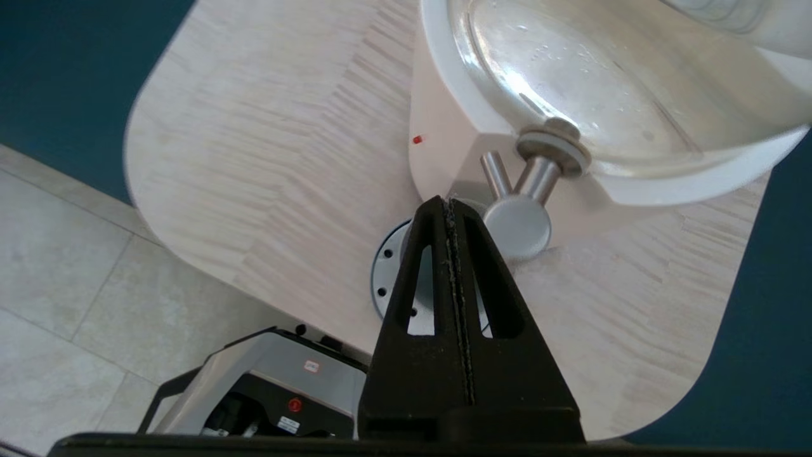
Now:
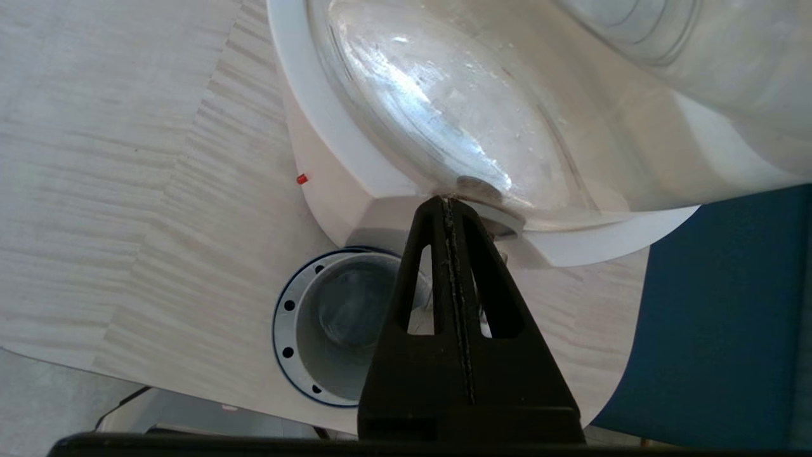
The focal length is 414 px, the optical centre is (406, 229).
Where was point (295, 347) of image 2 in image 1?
[388, 288]
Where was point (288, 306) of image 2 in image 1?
[386, 254]
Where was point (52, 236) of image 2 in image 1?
[219, 179]
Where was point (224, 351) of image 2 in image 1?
[328, 288]
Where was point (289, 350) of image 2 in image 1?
[383, 290]
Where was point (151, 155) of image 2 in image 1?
[294, 124]
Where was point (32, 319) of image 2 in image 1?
[197, 239]
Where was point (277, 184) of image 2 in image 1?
[388, 158]
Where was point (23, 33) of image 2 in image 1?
[221, 29]
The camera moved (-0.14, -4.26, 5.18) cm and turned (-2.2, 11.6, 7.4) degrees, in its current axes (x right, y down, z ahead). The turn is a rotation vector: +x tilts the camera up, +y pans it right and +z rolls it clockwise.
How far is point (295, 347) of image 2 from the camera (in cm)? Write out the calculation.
Match in image 1: (388, 288)
Lens distortion: small
Without the rotation = (388, 288) rotated by (2.2, -11.6, -7.4) degrees = (310, 281)
Shift in y = 281 - 347 = -66 px
Pixels from centre = 281 - 229 = 52 px
Depth = (focal length * move down - pixels from centre * move ahead) / shift = (414 * (-4.26) - 52 * 5.18) / (-66) = (-1763.64 - 269.36) / (-66) = -2033 / (-66) = 30.8 cm
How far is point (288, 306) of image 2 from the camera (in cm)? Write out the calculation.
Match in image 1: (386, 254)
Lens distortion: small
Without the rotation = (386, 254) rotated by (2.2, -11.6, -7.4) degrees = (303, 247)
Shift in y = 247 - 306 = -59 px
Pixels from centre = 247 - 229 = 18 px
Depth = (focal length * move down - pixels from centre * move ahead) / shift = (414 * (-4.26) - 18 * 5.18) / (-59) = (-1763.64 - 93.24) / (-59) = -1856.88 / (-59) = 31.5 cm
